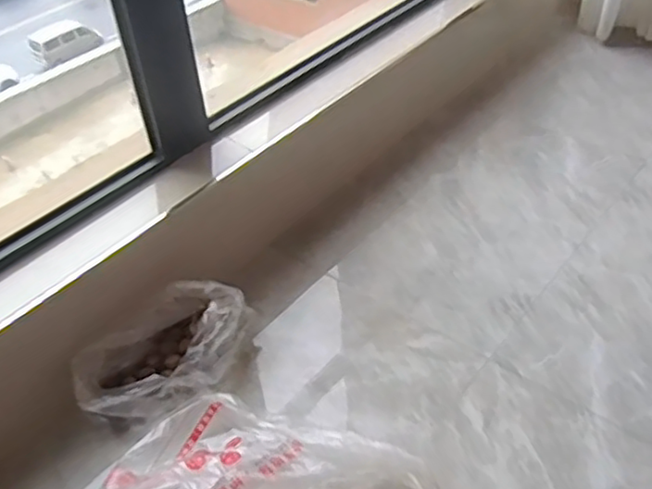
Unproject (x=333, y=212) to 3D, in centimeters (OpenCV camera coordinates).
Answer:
(2.0, -8.5, 175.9)

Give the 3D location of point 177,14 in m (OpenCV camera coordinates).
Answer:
(-0.285, -0.441, 1.255)

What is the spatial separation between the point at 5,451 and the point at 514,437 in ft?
3.019

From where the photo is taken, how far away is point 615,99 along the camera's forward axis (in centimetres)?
208.3

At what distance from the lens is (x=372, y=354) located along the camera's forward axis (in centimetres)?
131.4

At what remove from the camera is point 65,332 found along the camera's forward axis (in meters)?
1.340

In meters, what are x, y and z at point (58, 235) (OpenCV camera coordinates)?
(-0.549, -0.018, 1.338)

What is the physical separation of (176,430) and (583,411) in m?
0.715

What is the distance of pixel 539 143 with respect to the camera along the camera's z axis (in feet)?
6.264

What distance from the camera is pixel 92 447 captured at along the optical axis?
3.888 ft

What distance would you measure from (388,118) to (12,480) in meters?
1.367

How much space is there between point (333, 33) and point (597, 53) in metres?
0.944

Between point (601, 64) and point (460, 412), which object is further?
point (601, 64)

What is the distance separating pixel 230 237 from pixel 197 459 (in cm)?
67.9

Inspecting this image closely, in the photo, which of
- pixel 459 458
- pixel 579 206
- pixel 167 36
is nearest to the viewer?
pixel 459 458

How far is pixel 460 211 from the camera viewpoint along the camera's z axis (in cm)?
166.8

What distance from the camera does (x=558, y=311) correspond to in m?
1.378

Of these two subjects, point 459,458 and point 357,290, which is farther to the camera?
point 357,290

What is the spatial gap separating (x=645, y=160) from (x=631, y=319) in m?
0.625

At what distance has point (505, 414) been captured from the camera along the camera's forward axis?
3.919ft

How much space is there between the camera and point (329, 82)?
1752 millimetres

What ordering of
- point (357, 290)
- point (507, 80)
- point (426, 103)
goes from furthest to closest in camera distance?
point (507, 80), point (426, 103), point (357, 290)

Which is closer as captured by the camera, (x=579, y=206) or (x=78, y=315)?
(x=78, y=315)
